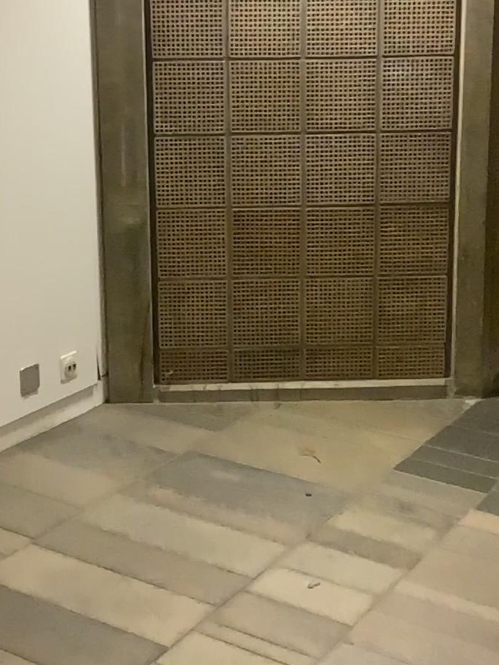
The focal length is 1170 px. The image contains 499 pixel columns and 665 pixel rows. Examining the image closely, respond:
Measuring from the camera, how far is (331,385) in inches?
164

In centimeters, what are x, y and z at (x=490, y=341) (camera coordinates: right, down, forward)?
(88, 3, 429)

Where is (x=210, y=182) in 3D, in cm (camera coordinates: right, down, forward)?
(-13, -51, 394)

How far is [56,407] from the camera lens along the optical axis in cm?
388

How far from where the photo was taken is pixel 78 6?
12.0 ft

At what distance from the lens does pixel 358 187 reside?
3959mm

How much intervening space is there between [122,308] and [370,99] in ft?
3.63

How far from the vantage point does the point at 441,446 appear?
148 inches

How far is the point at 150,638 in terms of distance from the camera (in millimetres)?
2716

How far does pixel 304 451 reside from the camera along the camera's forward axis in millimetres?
3729

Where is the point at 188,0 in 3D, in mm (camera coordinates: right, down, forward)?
(-201, -1087, 3756)

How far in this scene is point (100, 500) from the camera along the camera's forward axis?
3.40 metres

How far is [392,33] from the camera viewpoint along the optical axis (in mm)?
3807
